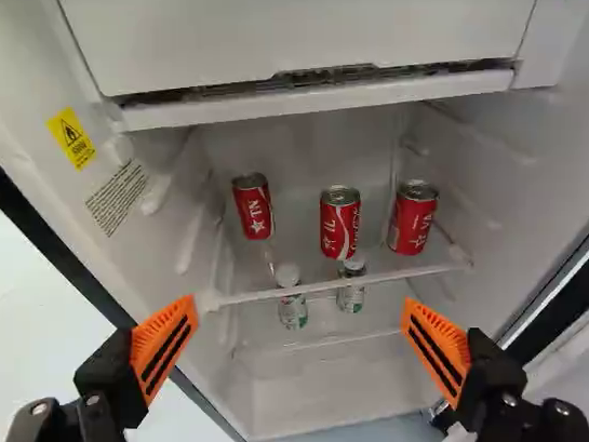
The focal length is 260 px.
Input: Camera-to-pixel (277,91) range, in inches?
Output: 9 in
Input: Pixel (291,203) vs the fridge shelf at (347,283): is the first one nearer the camera? (Y/N)
Output: N
Input: Is pixel (489,169) less than 20 in out from the lens? (Y/N)
Output: Y
Input: the camera and pixel (161,432) less than 40 in apart? (Y/N)
Output: Y
Input: What's the distance to pixel (438,382) from the camera position, in inches?
Output: 5 in
Input: Find the distance between the fridge shelf at (347,283) and pixel (161,432). [inches]
Output: 22 in
